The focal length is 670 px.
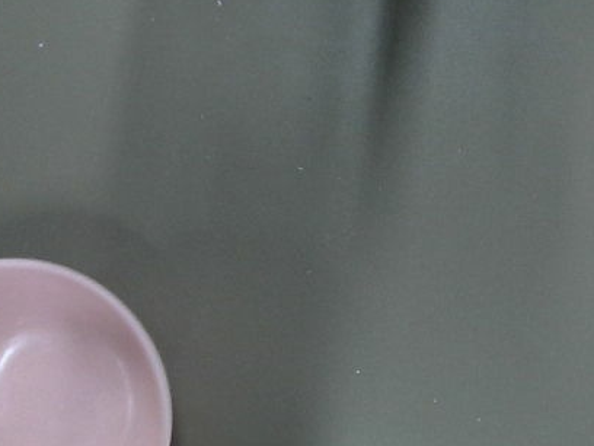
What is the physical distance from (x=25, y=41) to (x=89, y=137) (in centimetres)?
5.8

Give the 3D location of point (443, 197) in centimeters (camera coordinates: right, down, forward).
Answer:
(7.1, -1.2, 32.3)

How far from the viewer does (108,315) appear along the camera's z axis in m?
0.29

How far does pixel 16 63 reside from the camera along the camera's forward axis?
1.128ft

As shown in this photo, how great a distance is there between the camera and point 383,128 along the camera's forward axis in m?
0.33

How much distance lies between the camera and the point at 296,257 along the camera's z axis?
1.068 ft

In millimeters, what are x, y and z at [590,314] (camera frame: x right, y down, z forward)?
(140, 43, 313)

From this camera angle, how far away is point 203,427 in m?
0.32

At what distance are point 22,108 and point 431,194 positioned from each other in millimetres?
205

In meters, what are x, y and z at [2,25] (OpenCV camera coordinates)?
(-0.145, -0.097, 0.346)

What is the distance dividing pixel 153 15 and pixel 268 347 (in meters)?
0.17

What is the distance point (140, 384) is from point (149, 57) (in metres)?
0.16

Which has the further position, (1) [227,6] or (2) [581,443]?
(1) [227,6]

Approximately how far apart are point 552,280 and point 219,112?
180mm

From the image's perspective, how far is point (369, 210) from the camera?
325mm

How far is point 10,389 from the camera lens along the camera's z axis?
12.66 inches

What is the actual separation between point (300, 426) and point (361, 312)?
6.2 cm

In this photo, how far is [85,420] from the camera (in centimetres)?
32.0

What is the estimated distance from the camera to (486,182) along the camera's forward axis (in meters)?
0.32
